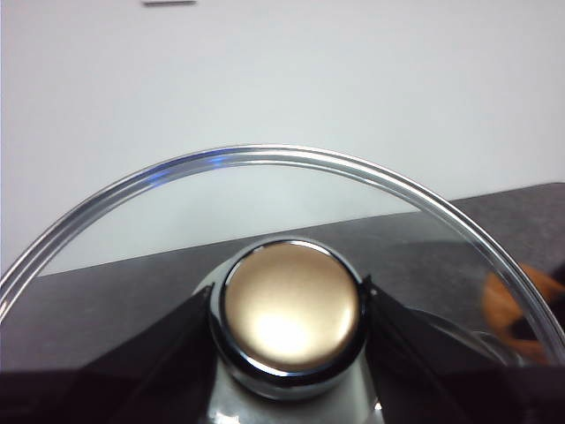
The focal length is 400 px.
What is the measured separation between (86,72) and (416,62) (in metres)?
0.62

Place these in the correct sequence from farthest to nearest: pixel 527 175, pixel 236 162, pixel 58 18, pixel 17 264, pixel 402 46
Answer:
pixel 527 175 → pixel 402 46 → pixel 58 18 → pixel 236 162 → pixel 17 264

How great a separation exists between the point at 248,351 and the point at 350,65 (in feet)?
2.54

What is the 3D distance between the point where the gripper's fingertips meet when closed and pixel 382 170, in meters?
0.11

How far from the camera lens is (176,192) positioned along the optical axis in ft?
2.64

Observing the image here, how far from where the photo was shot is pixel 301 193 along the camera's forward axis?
877 millimetres

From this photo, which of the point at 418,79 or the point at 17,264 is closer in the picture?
the point at 17,264

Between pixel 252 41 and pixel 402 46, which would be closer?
pixel 252 41

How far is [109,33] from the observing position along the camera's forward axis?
66.9 cm

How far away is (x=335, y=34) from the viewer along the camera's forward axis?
75.7 centimetres

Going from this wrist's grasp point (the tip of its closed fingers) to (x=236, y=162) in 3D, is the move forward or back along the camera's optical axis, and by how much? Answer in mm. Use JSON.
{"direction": "forward", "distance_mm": 85}

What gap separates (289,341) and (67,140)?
75.1 centimetres

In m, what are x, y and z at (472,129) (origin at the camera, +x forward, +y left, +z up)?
(0.920, -0.419, 0.190)

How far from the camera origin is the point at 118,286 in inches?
30.25

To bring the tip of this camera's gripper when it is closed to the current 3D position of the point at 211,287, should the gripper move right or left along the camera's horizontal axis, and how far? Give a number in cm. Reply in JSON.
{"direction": "left", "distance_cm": 2.5}

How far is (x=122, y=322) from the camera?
0.68 meters

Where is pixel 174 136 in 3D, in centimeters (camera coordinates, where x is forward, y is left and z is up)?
(75.9, 21.7, 14.4)

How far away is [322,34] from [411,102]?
24.3 centimetres

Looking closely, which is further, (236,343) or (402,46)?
(402,46)

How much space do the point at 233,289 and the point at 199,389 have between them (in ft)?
0.09

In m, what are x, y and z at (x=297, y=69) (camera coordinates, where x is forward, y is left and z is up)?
(0.765, -0.015, 0.273)

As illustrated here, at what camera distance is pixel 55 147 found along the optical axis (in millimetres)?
716

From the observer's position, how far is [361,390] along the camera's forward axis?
0.398ft

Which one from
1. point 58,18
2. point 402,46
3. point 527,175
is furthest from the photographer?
point 527,175

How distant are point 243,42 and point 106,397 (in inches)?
29.27

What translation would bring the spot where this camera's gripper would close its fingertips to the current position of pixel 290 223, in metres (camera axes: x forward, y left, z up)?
(0.780, -0.003, 0.006)

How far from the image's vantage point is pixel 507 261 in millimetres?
179
